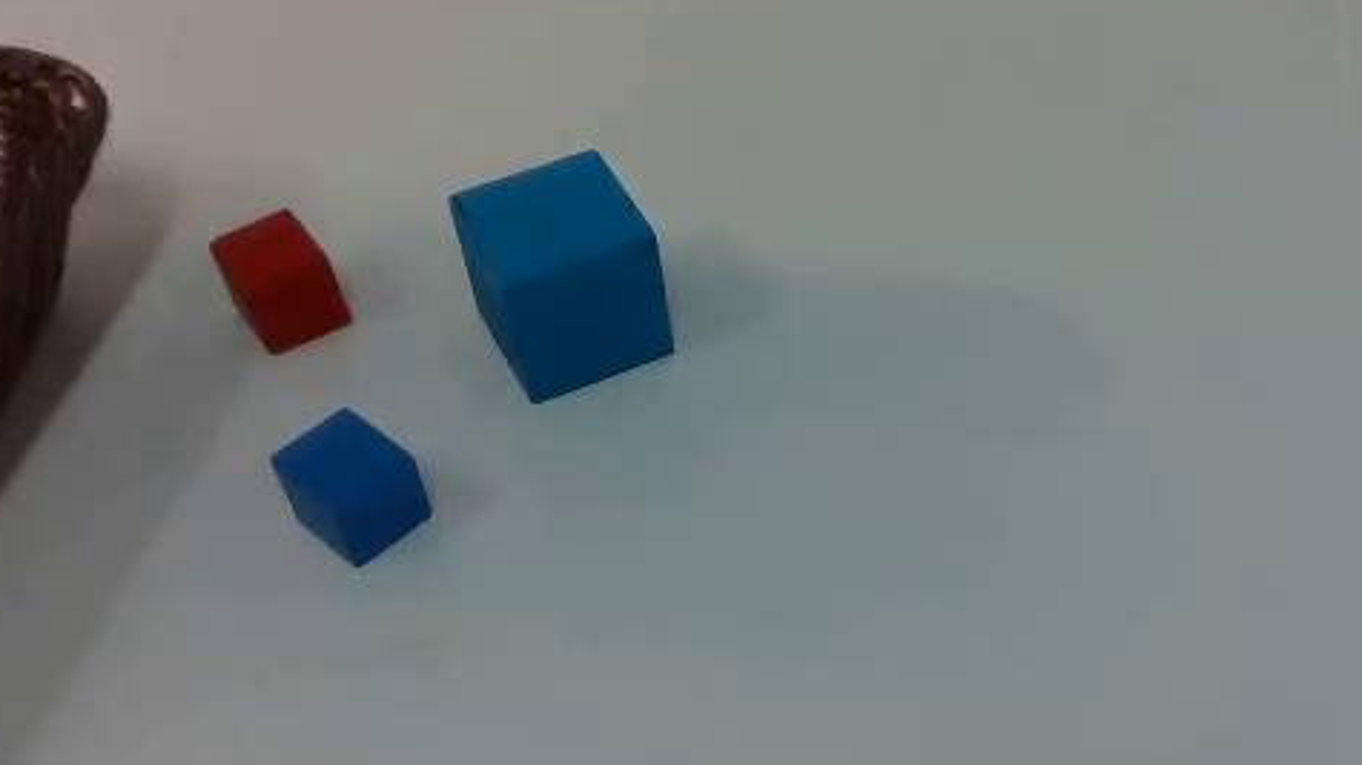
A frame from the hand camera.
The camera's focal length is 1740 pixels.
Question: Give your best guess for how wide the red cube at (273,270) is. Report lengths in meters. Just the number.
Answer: 0.032

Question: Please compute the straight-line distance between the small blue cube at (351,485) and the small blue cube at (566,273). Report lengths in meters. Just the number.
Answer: 0.089

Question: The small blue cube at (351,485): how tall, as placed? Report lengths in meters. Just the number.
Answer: 0.028

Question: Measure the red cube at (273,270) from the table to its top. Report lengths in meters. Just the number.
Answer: 0.030

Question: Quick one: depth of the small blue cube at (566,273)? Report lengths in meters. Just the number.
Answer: 0.517

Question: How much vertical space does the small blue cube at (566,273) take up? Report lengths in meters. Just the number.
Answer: 0.053

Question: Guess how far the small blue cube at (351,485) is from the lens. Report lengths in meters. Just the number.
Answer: 0.492

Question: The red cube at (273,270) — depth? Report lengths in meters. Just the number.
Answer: 0.551

